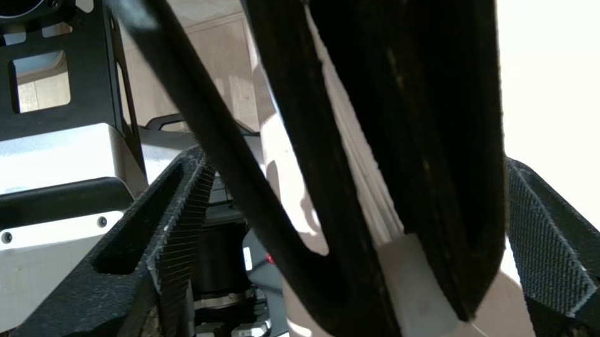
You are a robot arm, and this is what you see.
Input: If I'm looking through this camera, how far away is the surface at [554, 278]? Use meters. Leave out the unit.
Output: 0.081
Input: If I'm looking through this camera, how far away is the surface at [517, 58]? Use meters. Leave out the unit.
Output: 0.194
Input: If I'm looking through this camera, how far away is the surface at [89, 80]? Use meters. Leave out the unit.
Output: 0.394
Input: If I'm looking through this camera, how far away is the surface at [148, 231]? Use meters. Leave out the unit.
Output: 0.090
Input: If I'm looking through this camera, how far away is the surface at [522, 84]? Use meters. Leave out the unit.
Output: 0.192
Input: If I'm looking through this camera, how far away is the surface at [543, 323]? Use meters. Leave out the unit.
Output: 0.084
